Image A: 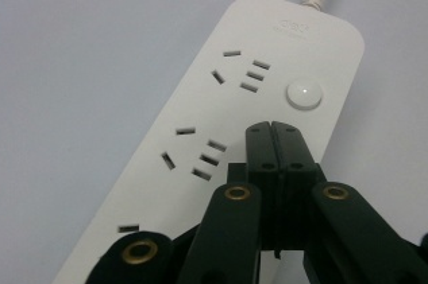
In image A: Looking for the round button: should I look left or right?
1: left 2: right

2

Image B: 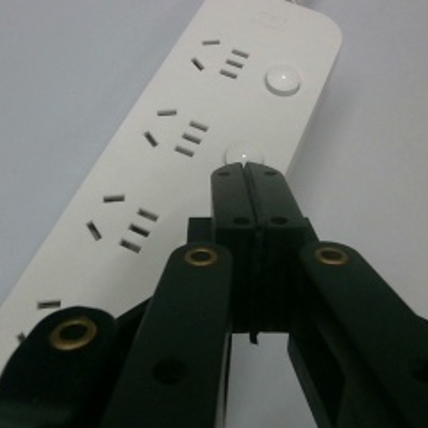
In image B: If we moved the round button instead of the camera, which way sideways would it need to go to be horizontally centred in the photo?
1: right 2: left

2

